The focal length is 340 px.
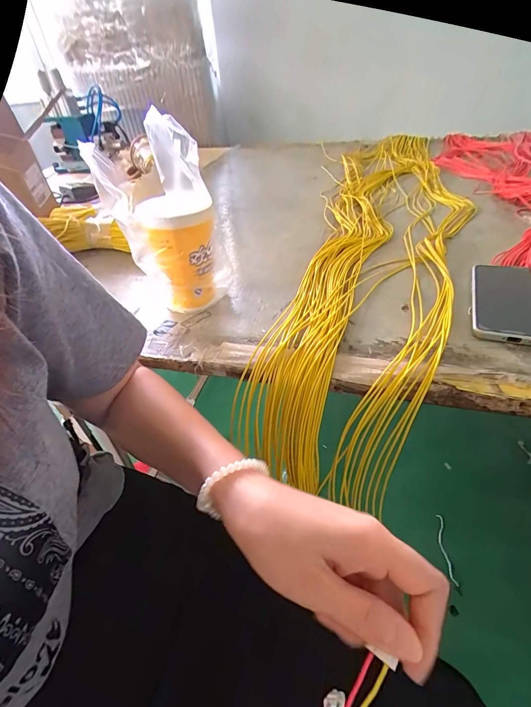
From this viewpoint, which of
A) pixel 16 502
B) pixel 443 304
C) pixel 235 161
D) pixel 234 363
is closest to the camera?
pixel 16 502

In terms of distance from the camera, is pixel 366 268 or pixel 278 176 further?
pixel 278 176

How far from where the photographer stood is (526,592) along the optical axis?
0.90m

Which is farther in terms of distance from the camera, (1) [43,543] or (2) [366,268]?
(2) [366,268]

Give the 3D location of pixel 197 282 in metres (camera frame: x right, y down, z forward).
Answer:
(-0.085, -0.088, 0.426)

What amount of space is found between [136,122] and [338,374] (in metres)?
1.42

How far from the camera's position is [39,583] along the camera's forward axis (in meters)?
0.19

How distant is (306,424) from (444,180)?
0.74 metres

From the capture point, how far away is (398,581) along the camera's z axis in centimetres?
18.7

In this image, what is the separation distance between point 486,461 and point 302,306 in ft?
3.39

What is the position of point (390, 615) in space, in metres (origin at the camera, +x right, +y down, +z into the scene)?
(0.065, 0.136, 0.179)

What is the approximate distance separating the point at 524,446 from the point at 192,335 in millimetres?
1154

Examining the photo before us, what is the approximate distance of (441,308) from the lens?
0.41 m

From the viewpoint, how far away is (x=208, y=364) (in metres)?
0.36

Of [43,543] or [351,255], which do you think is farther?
[351,255]

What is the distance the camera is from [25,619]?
0.18 m

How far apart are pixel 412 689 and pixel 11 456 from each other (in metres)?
0.46

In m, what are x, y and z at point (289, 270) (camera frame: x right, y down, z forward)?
(0.037, -0.127, 0.526)

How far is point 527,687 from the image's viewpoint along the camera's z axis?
2.566ft

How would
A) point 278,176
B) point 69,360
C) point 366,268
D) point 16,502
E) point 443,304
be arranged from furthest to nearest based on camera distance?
point 278,176, point 366,268, point 443,304, point 69,360, point 16,502

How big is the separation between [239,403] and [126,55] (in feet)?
4.98

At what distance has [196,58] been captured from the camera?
1227 mm

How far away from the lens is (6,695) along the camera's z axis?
7.25 inches
